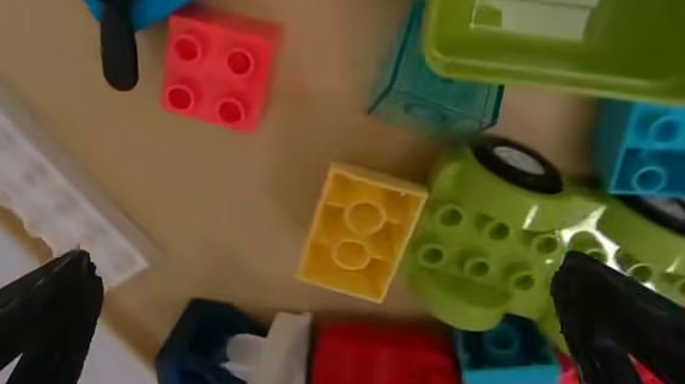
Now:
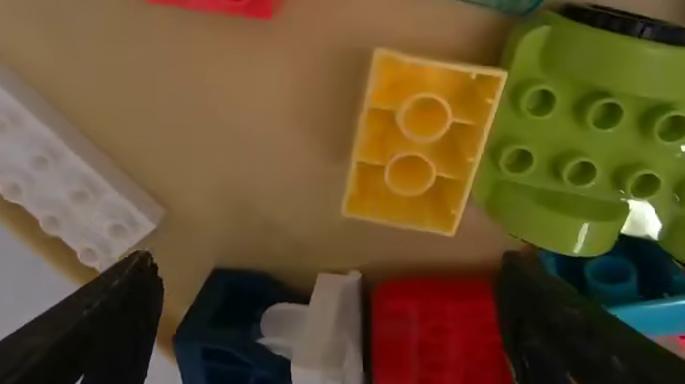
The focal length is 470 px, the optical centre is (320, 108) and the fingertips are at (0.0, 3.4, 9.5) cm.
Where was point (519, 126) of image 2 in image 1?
[435, 229]
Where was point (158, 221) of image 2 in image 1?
[152, 261]
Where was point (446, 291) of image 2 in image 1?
[376, 338]
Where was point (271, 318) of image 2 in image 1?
[235, 346]
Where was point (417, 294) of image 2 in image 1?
[354, 337]
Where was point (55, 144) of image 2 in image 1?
[75, 195]
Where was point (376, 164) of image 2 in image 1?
[327, 244]
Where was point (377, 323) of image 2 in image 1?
[320, 358]
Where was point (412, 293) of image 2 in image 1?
[350, 336]
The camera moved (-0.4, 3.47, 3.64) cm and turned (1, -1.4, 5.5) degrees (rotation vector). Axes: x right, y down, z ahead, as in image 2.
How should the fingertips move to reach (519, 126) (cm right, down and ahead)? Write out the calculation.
Match in image 1: (435, 229)
Lens distortion: small
Without the rotation = (435, 229) rotated by (-1, 1.4, -5.5) degrees = (459, 226)
Shift in y = 226 - 126 = 100 px
Pixels from centre = 226 - 108 = 118 px
Depth = (focal length · move down - pixels from centre · move ahead) / shift = (470 · 3.47 - 118 · 3.64) / 100 = (1630.9 - 429.52) / 100 = 1201.38 / 100 = 12.0 cm
Right of the camera = (x - centre x) · depth / focal length = (519 - 320) · 12.0 / 470 = 5.1 cm
Down from the camera = (y - centre y) · depth / focal length = (126 - 108) · 12.0 / 470 = 0.5 cm
From the fingertips = (right, down, depth) - fingertips = (5.1, 0.5, 12.0) - (0.0, 3.4, 9.5) = (5.1, -2.9, 2.5) cm
Would closing now pinch that exact spot? no
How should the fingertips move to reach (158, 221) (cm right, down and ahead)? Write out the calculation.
Match in image 1: (152, 261)
Lens distortion: small
Without the rotation = (152, 261) rotated by (-1, 1.4, -5.5) degrees = (180, 284)
Shift in y = 284 - 221 = 63 px
Pixels from centre = 284 - 108 = 176 px
Depth = (focal length · move down - pixels from centre · move ahead) / shift = (470 · 3.47 - 176 · 3.64) / 63 = (1630.9 - 640.64) / 63 = 990.26 / 63 = 15.7 cm
Right of the camera = (x - centre x) · depth / focal length = (158 - 320) · 15.7 / 470 = -5.4 cm
Down from the camera = (y - centre y) · depth / focal length = (221 - 108) · 15.7 / 470 = 3.8 cm
From the fingertips = (right, down, depth) - fingertips = (-5.4, 3.8, 15.7) - (0.0, 3.4, 9.5) = (-5.4, 0.4, 6.2) cm
Would closing now pinch that exact spot? no
